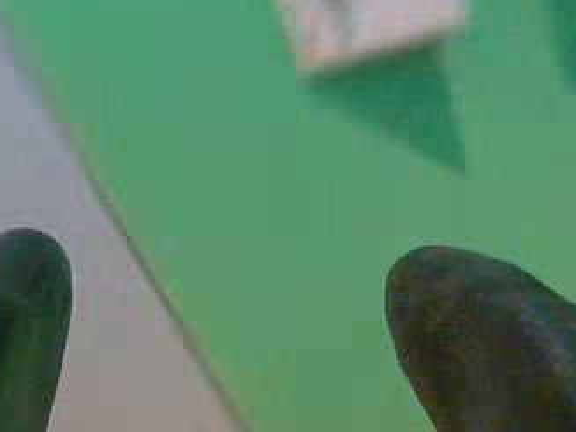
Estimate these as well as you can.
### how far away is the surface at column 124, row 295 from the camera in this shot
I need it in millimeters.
Around 263 millimeters

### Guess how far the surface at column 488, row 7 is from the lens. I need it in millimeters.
Around 221 millimeters

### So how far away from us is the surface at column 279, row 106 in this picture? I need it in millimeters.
Around 225 millimeters

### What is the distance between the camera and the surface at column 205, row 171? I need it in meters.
Around 0.23 meters

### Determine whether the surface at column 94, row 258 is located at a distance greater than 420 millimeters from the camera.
No

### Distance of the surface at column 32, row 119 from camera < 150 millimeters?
No

